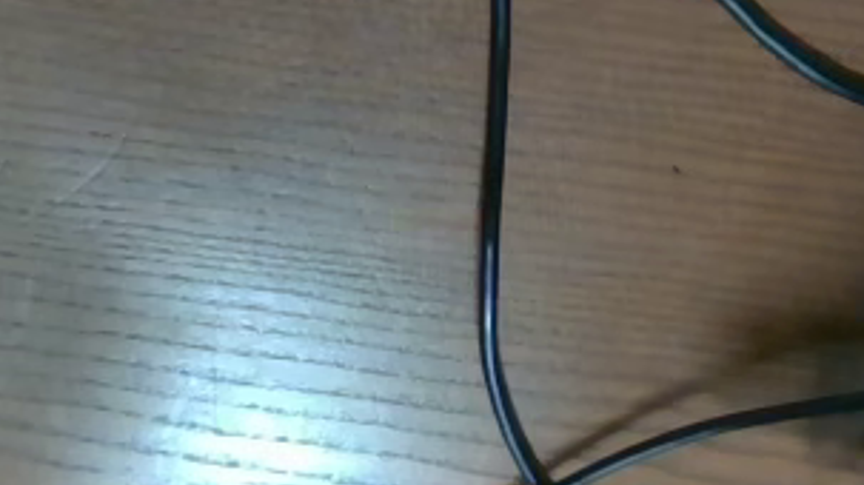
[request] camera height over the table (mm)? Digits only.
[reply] 219
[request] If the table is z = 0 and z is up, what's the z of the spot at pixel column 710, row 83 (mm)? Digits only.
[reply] 0
